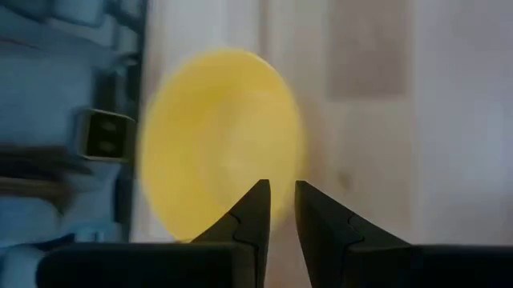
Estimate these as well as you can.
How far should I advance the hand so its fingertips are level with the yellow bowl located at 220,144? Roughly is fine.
around 9 centimeters
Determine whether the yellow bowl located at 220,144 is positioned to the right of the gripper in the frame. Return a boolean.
false
